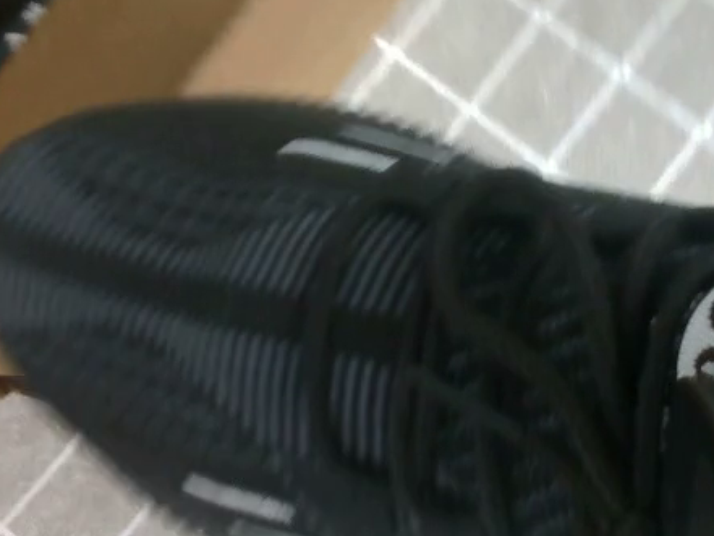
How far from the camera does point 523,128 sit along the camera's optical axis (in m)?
0.373

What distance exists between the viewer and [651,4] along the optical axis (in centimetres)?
37.5

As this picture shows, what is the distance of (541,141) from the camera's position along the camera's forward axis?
0.372 meters

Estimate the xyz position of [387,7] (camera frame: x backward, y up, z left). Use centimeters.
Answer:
(-37.8, 10.2, -1.2)

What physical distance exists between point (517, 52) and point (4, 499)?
26.0 cm

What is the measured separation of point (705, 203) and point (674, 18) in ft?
0.241

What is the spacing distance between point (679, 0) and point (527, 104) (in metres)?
0.071

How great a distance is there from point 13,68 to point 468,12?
7.11 inches

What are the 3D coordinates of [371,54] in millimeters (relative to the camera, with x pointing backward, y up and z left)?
(-387, 85, -6)

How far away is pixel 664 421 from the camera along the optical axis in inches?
4.36

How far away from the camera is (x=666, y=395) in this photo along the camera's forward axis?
111 millimetres

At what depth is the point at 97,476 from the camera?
374 millimetres

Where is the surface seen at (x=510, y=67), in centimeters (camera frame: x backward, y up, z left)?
(-37.7, 7.8, -6.0)

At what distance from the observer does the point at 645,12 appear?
0.374m

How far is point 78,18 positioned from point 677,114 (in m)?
0.236

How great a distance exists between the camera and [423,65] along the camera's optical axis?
0.382 meters

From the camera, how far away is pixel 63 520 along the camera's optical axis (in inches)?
14.74

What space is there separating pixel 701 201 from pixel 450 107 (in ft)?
0.329
